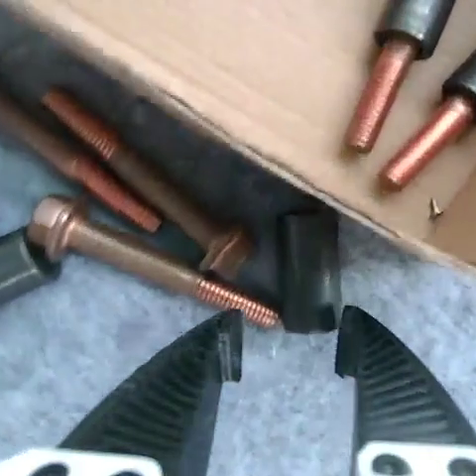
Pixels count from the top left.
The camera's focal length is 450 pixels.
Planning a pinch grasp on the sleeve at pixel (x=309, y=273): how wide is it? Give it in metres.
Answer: 0.018
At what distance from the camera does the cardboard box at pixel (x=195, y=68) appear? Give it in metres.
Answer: 0.133
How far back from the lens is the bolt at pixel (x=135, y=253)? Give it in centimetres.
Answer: 13.0
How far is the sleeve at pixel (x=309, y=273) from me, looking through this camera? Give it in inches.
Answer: 5.0
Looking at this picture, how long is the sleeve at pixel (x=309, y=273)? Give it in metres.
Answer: 0.034
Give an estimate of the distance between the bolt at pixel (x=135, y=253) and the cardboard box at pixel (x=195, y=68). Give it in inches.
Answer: 2.3
